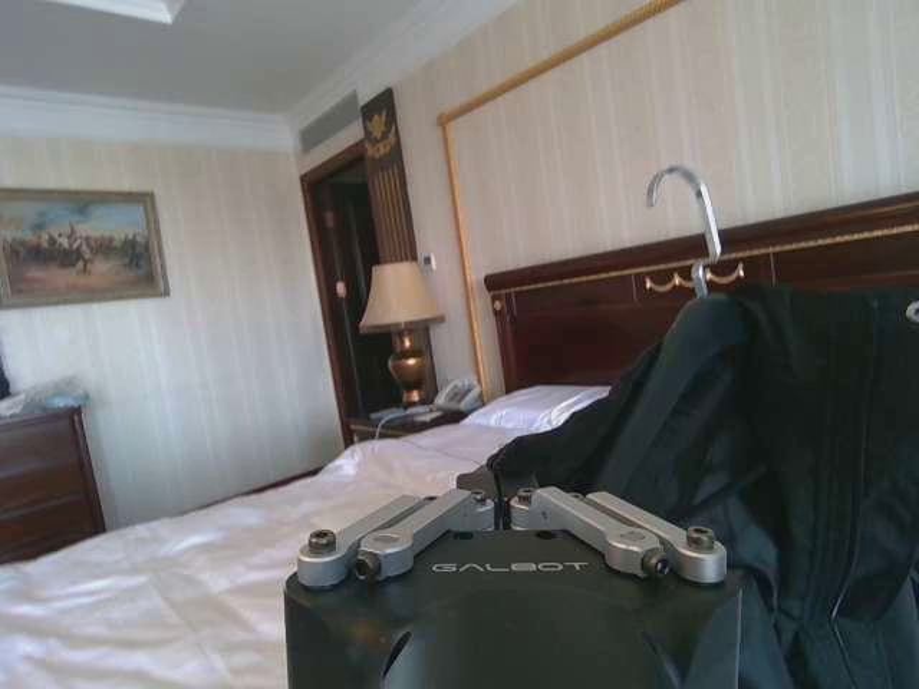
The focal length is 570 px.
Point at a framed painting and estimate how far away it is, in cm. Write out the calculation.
Pixel: (75, 247)
Endpoints: (84, 191), (84, 300)
Size in pixels = 300 − 191 = 109 px
True size ≈ 60.9 cm
Depth = focal length × true size / size in pixels = 570 × 60.9 / 109 = 318.5 cm
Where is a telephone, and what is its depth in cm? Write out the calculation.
Pixel: (461, 395)
Endpoints: (438, 394), (481, 394)
Size in pixels = 481 − 438 = 43 px
True size ≈ 20.6 cm
Depth = focal length × true size / size in pixels = 570 × 20.6 / 43 = 273.1 cm
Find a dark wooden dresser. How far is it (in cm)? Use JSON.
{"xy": [49, 495], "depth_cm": 257.6}
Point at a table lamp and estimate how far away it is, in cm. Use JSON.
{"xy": [399, 302], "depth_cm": 276.3}
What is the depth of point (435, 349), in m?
3.133
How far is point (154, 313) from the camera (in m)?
3.334
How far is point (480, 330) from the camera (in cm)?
283.0
